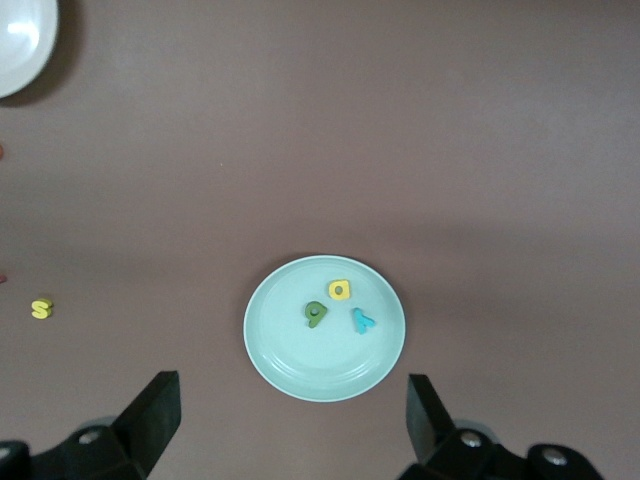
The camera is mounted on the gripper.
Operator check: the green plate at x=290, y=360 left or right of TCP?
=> left
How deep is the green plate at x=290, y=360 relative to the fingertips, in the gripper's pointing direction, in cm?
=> about 32.9cm
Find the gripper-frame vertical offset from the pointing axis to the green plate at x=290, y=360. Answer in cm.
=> 13.5cm down
